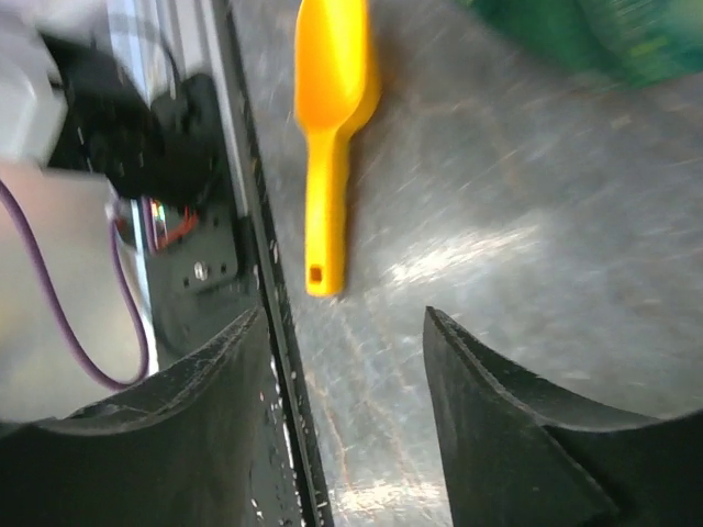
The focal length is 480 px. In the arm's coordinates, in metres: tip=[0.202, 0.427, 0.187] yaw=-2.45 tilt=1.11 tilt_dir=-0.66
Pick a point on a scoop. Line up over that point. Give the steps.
Scoop: at (337, 87)
Going straight down, the gripper lands at: (453, 334)
Gap right in the image ~ -0.065 m
Gap up in the image ~ 0.172 m
Image right, in the arm's axes = (cos(yaw), sin(yaw)) = (cos(-2.45), sin(-2.45)) = (-0.770, -0.638)
Image up, in the arm's axes = (-sin(yaw), cos(yaw)) = (0.638, -0.770)
Move = gap right * image right + gap up * image up = -0.065 * (-0.770, -0.638) + 0.172 * (0.638, -0.770) = (0.160, -0.091) m
New position = tip + move = (0.202, 0.427) + (0.160, -0.091) = (0.362, 0.336) m
Length of the move = sqrt(0.160**2 + (-0.091)**2) = 0.184 m
Lined up before the move (within 0.02 m)? 0.184 >= 0.02, so no
